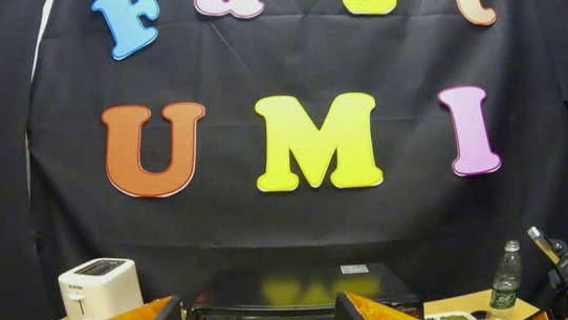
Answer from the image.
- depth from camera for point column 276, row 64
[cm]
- 87.3 cm or so.
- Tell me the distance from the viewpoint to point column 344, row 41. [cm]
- Its depth is about 87.6 cm.
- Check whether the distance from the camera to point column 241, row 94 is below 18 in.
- no
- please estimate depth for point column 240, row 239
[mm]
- It's roughly 805 mm from the lens.
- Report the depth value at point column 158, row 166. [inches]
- I'd estimate 33.1 in.
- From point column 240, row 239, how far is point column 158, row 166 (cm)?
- 30.6 cm or so.
